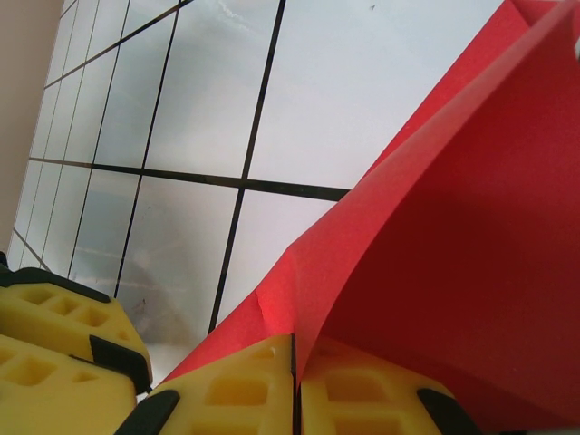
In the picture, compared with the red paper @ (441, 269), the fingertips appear lower.
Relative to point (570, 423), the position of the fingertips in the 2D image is higher.
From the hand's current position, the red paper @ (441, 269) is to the right.
